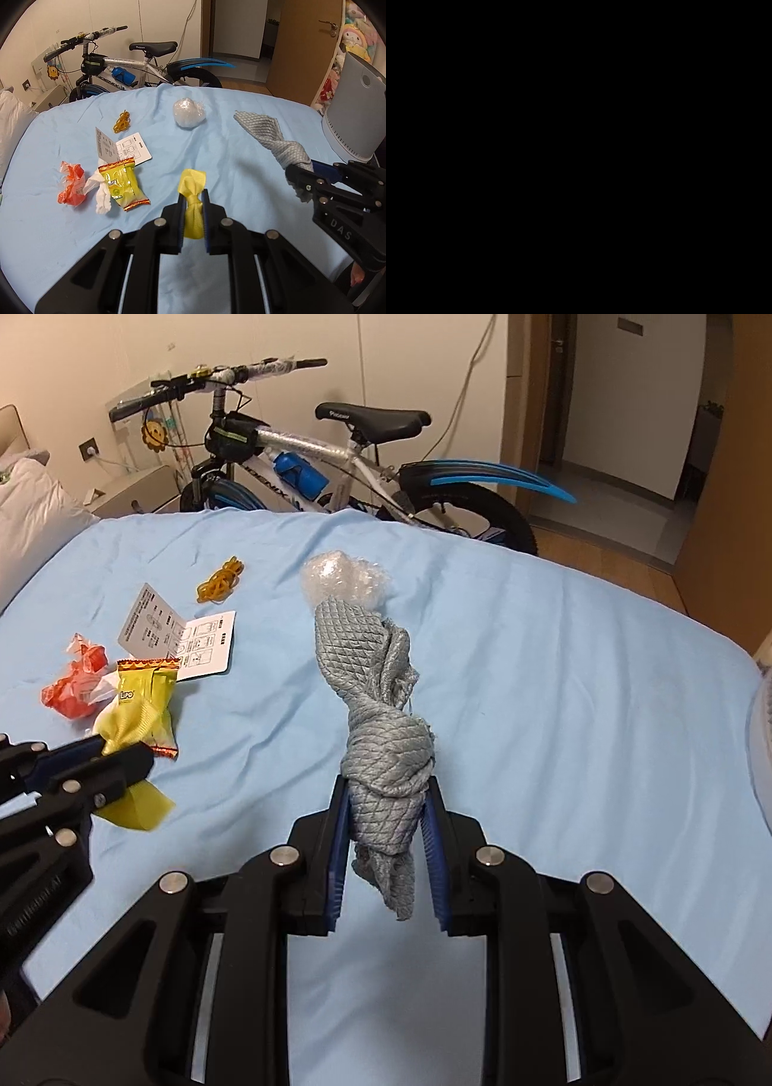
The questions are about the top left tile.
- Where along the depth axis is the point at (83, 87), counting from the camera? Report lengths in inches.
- I'd say 26 in.
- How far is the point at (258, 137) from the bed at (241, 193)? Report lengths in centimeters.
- 11 cm or so.
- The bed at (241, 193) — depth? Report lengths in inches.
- Looks like 9 in.
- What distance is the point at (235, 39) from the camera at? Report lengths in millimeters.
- That's 1941 mm.
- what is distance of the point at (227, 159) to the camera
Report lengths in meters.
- About 0.28 m from the camera.
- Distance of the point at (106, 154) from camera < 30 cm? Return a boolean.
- True
